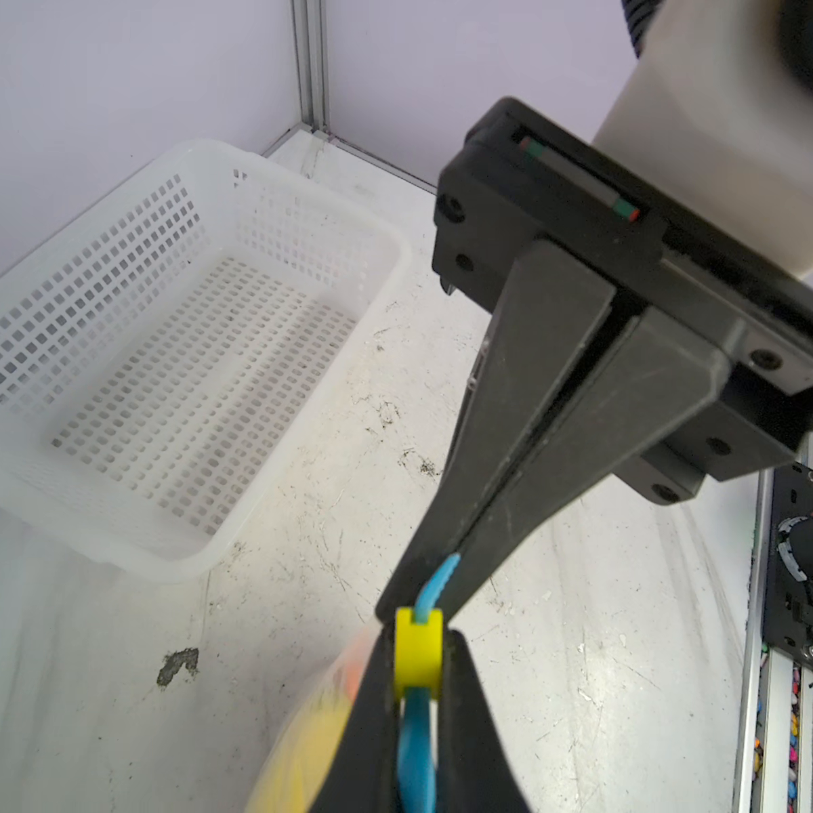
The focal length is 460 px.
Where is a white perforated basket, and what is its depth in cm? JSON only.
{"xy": [114, 393], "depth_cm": 43.3}
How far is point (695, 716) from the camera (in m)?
0.39
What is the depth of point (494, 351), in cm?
9.3
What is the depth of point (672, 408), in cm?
8.7
